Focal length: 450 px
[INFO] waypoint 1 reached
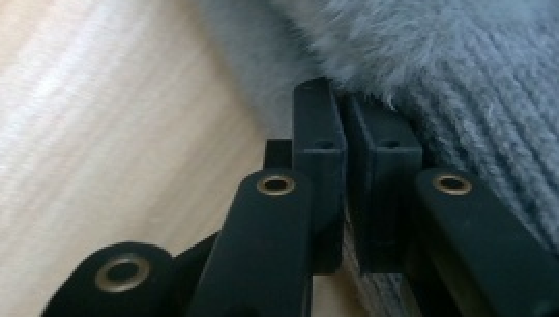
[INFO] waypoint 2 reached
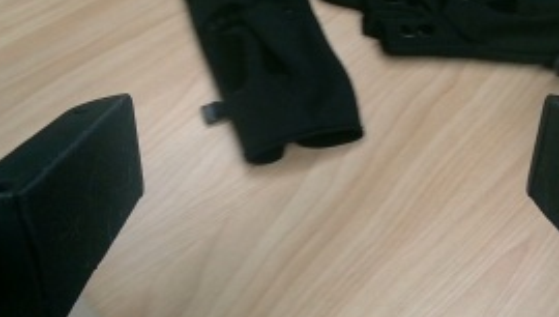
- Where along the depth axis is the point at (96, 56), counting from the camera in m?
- Its depth is about 0.322m.
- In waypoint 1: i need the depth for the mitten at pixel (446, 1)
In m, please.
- Around 0.095m.
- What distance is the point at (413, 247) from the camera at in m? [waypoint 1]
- The depth is 0.077m.
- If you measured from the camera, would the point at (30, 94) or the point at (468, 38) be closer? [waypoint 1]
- I'd say the point at (468, 38).
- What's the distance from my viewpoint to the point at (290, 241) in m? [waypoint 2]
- Looks like 0.275m.
